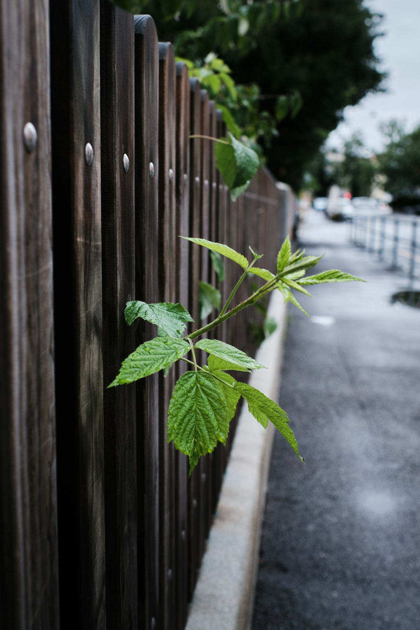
<question>Distance, the green plant at (x=214, y=380) to the serrated green leaf at (x=196, y=415)? Reply in plain English.</question>
<answer>Straight-line distance, the green plant at (x=214, y=380) to the serrated green leaf at (x=196, y=415): 2.0 in.</answer>
<question>Distance, the dark wooden plank at (x=192, y=294) to the plant stem at (x=234, y=310)? Reply in plain English.</question>
<answer>Straight-line distance, the dark wooden plank at (x=192, y=294) to the plant stem at (x=234, y=310): 21.7 in.</answer>
<question>Distance, the point at (x=72, y=158) to the point at (x=108, y=93)? Reply in plain English.</question>
<answer>Straight-line distance, the point at (x=72, y=158) to the point at (x=108, y=93): 5.6 in.</answer>
<question>Distance, the point at (x=413, y=536) to the point at (x=311, y=536)? Reply in plain English.</question>
<answer>Straight-line distance, the point at (x=413, y=536) to the point at (x=311, y=536): 10.6 in.</answer>
<question>please estimate depth for the dark wooden plank at (x=192, y=294)
Reply in plain English.</question>
<answer>The dark wooden plank at (x=192, y=294) appears at a camera distance of 67.2 in.</answer>
